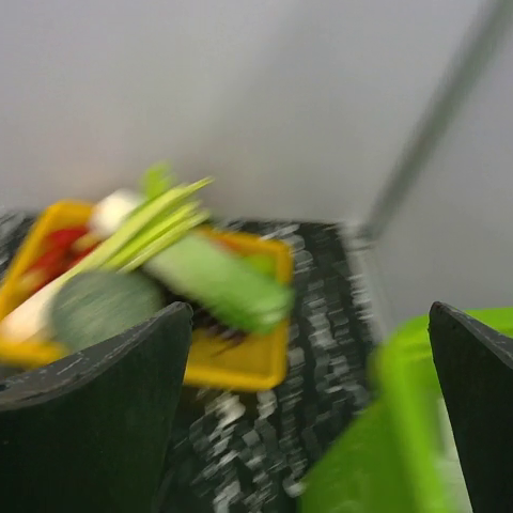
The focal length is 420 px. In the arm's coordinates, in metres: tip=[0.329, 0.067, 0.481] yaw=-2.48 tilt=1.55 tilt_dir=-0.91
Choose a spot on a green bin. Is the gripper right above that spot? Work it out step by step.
Green bin: at (408, 446)
Spot straight below the gripper: (225, 512)
Error right in the picture ≈ 0.079 m
Error up in the picture ≈ -0.013 m (as if seen from straight overhead; perspective puts the point's pixel above the landing spot)
Picture right, in the arm's axes = (cos(yaw), sin(yaw)) = (cos(-2.48), sin(-2.48)) = (-0.789, -0.614)
Picture up, in the arm's axes = (-sin(yaw), cos(yaw)) = (0.614, -0.789)
Move = error right · picture right + error up · picture up = 0.079 · (-0.789, -0.614) + (-0.013) · (0.614, -0.789) = (-0.070, -0.038) m
New position = tip + move = (0.329, 0.067) + (-0.070, -0.038) = (0.259, 0.029) m
Length of the move = √((-0.070)² + (-0.038)²) = 0.080 m
Lined up (within 0.02 m)? 0.080 ≥ 0.02, so no
